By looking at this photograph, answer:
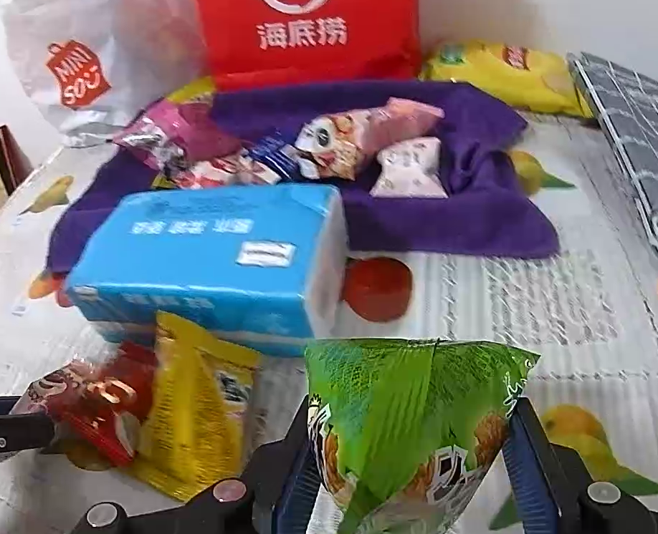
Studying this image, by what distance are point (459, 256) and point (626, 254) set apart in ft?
0.387

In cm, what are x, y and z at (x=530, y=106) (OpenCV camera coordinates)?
(20.2, -17.3, 40.7)

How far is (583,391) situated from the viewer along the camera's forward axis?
0.628 feet

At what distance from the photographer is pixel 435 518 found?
0.090 metres

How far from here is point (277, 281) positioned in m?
0.202

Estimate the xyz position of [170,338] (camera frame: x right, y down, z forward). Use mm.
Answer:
(-70, 30, 184)

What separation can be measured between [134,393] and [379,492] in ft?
0.575

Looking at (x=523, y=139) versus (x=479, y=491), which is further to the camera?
(x=523, y=139)

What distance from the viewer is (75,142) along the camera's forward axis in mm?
523

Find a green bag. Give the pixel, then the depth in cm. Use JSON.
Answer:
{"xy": [416, 432], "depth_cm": 8.4}

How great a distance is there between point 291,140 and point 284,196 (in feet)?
0.472

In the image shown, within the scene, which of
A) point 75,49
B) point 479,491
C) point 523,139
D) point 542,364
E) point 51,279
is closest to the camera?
point 479,491

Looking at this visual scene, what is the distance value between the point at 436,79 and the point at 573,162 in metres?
0.166

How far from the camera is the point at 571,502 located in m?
0.064

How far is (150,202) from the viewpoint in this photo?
0.862 feet

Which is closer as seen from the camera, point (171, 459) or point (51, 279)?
point (171, 459)

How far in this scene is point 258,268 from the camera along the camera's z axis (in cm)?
20.9

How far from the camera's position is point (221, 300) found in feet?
0.680
